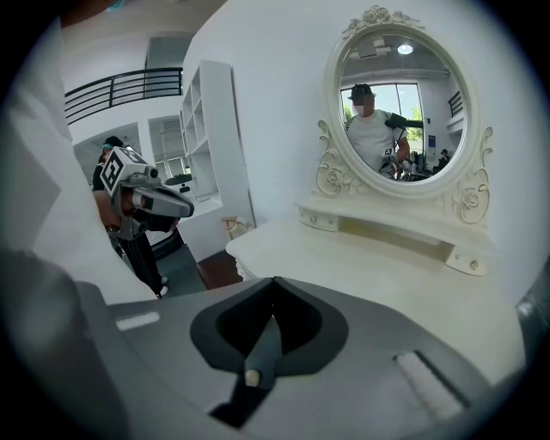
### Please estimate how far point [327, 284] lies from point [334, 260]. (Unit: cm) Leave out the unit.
9.5

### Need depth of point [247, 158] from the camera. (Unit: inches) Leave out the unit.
39.7

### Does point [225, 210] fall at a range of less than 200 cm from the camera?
Yes.

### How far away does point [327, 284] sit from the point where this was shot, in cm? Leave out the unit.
30.0

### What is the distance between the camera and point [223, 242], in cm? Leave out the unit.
111.4

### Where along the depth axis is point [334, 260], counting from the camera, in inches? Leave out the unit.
14.6

